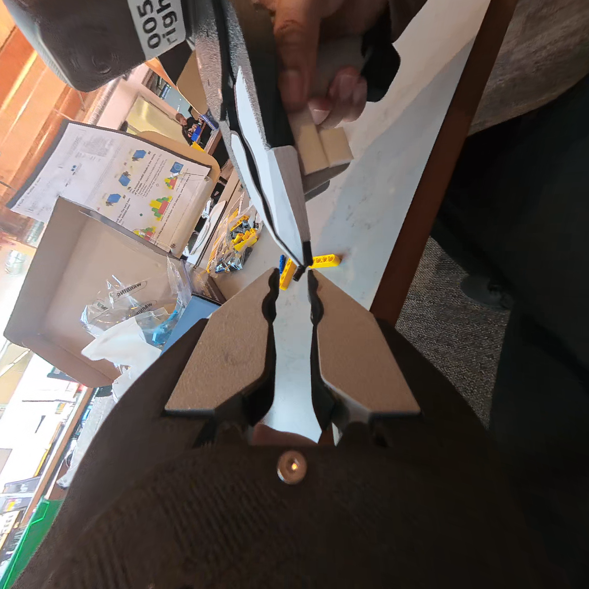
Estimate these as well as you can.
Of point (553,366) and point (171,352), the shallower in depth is point (171,352).
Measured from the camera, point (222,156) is 189 cm away.
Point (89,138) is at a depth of 65 cm.
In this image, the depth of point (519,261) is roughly 20 cm.
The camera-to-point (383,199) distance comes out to 20 cm.
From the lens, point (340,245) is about 22 cm away.
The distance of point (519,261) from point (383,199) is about 12 cm.
